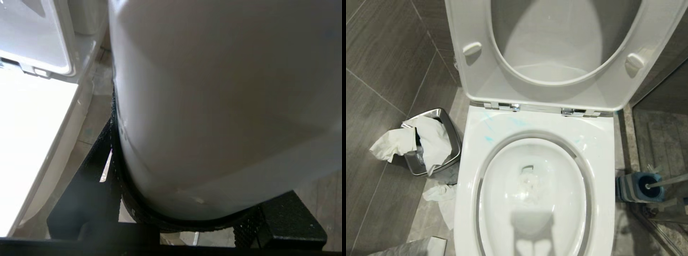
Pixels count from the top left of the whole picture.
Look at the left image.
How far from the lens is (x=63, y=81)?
1.278 feet

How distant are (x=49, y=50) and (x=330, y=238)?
1020mm

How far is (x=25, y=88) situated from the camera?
365mm

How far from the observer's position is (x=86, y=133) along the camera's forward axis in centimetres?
80.1

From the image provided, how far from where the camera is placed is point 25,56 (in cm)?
32.9

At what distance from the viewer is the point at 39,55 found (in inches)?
12.99

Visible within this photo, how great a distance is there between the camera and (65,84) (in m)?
0.391

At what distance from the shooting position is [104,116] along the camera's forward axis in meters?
0.835

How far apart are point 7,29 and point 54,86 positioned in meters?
0.115

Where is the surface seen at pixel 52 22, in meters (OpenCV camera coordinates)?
(-0.151, -0.135, 0.280)

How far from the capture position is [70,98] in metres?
0.395

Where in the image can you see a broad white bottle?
[226,106]

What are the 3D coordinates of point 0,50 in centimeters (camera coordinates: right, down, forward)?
(-25.5, -11.7, 32.1)
